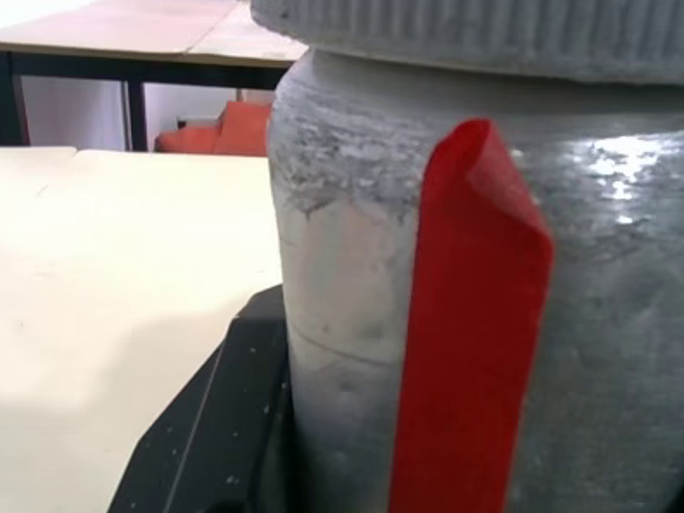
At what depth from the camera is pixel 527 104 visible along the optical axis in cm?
5.6

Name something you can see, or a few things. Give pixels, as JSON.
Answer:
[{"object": "lidded jar", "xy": [520, 356]}]

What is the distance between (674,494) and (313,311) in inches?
1.51

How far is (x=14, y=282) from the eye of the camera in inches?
17.43

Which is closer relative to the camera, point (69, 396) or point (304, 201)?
point (304, 201)

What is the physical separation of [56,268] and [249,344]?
0.426 meters

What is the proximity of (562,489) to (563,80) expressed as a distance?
0.036 m

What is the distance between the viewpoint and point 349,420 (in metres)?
0.062

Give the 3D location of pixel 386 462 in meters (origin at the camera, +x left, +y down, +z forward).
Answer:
(-0.004, 0.019, 0.061)

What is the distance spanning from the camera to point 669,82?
2.17 inches

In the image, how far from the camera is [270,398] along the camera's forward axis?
2.63 inches

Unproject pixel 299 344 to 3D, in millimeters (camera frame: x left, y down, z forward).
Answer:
(4, 8, 66)

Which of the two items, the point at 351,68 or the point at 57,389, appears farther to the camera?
the point at 57,389

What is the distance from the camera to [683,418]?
0.059m

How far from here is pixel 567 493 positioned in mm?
59

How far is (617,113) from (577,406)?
0.025m

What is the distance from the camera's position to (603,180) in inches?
2.17

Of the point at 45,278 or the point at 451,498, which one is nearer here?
the point at 451,498
